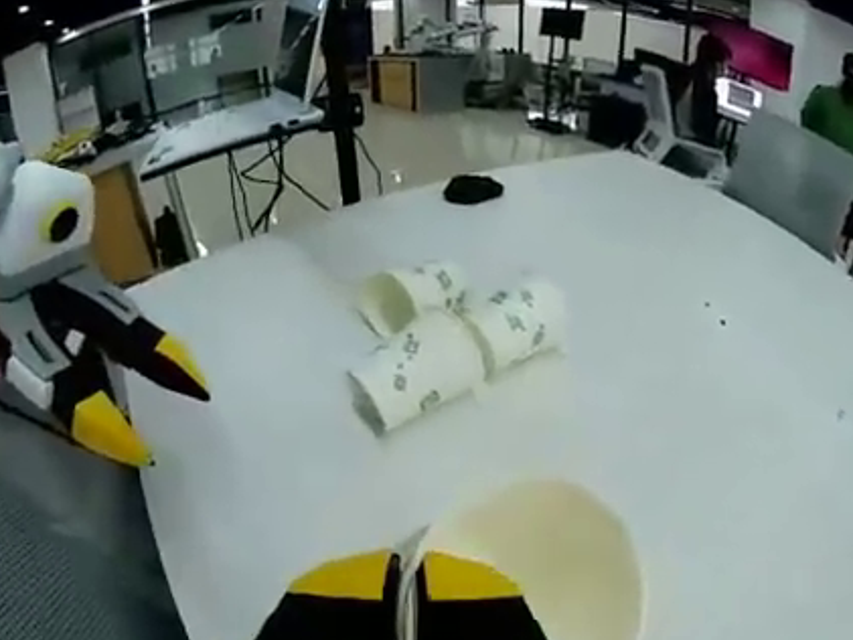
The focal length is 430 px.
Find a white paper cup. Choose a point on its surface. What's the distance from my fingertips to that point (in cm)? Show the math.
Where the fingertips would meet: at (437, 513), depth ≈ 12.8 cm
White paper cup: at (517, 323), depth ≈ 33.4 cm
Forward = object depth − fingertip depth = 33.4 − 12.8 = 20.6 cm
Right of the fingertips ≈ 8.1 cm
Down from the fingertips ≈ -6.9 cm
Total distance = √(forward² + right² + down²) = √(20.6² + 8.1² + (-6.9)²) = 23.2 cm
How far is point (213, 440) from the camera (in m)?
0.31
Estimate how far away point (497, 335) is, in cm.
32.9
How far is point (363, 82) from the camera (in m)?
5.07
